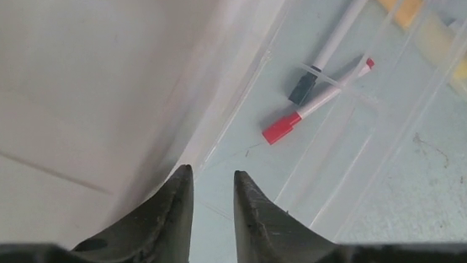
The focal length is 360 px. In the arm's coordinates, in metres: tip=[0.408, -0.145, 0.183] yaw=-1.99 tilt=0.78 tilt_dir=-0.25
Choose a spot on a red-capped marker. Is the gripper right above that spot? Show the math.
Red-capped marker: pixel (275, 132)
Going straight down, the gripper lands at: (245, 131)
Error right in the picture ≈ 0.026 m
Error up in the picture ≈ 0.001 m
Picture right, in the arm's axes = (cos(yaw), sin(yaw)) = (cos(-1.99), sin(-1.99)) = (-0.407, -0.913)
Picture up, in the arm's axes = (-sin(yaw), cos(yaw)) = (0.913, -0.407)
Move = error right × picture right + error up × picture up = 0.026 × (-0.407, -0.913) + 0.001 × (0.913, -0.407) = (-0.010, -0.024) m
Target = tip + move = (0.408, -0.145) + (-0.010, -0.024) = (0.398, -0.169) m
Distance to move = √((-0.010)² + (-0.024)²) = 0.026 m
Lined up (within 0.02 m)? 0.026 ≥ 0.02, so no
